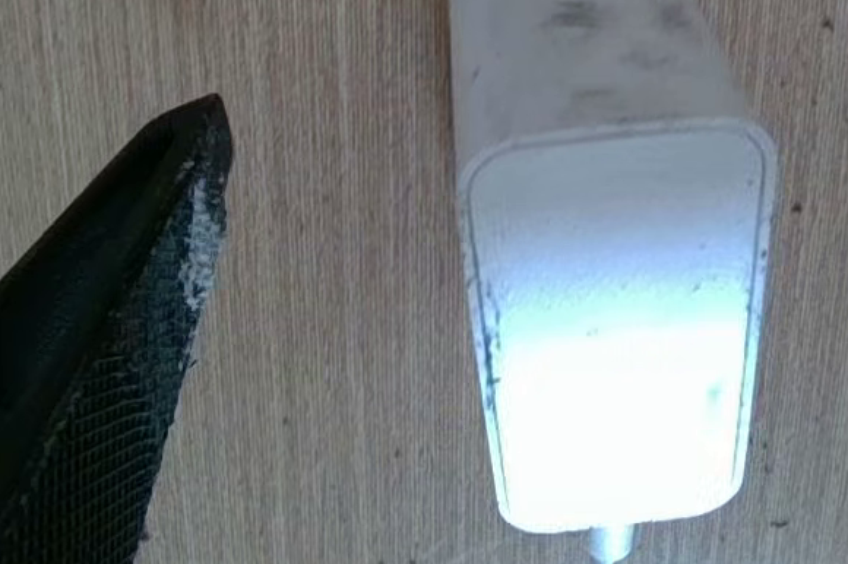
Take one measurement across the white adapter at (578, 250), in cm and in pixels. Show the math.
Physical span ≈ 2.8 cm
Opposite edges: (463, 259), (771, 237)
Span in the image = sqrt((771 - 463)^2 + (259 - 237)^2) = 309 px
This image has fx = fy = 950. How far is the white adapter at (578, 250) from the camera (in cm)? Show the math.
Distance = focal length * physical span / span in the image = 950 * 2.8 / 309 = 8.6 cm
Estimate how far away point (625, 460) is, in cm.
9.8
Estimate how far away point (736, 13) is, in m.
0.134
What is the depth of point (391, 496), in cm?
15.6
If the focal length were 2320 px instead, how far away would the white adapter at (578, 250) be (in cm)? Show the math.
Distance = focal length * physical span / span in the image = 2320 * 2.8 / 309 = 21.0 cm
